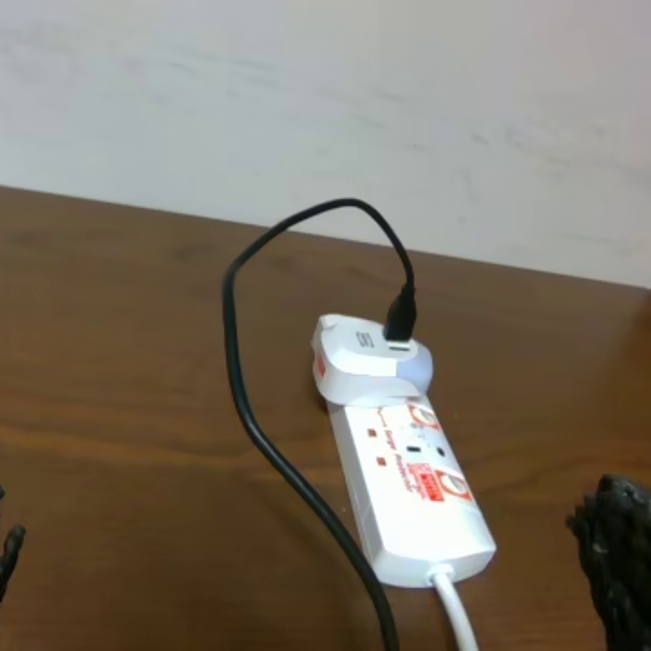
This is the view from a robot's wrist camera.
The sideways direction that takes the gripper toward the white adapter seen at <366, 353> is right.
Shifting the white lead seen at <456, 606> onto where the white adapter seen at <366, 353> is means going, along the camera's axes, 23 mm left, 102 mm up and 105 mm forward.
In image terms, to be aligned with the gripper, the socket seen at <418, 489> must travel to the left.
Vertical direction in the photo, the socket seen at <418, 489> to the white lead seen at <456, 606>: down.
